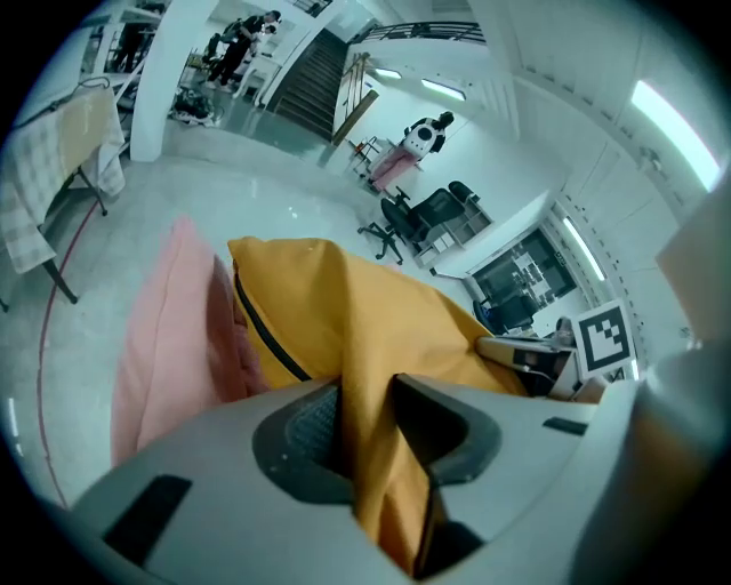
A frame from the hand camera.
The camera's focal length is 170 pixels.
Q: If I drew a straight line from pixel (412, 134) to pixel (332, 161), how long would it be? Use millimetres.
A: 1079 millimetres
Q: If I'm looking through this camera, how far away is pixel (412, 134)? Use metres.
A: 1.681 metres
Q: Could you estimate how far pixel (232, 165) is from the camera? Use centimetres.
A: 105.9 centimetres
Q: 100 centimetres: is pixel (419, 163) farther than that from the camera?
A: yes
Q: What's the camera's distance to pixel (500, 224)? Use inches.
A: 82.4 inches
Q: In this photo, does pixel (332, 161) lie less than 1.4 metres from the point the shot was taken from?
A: no
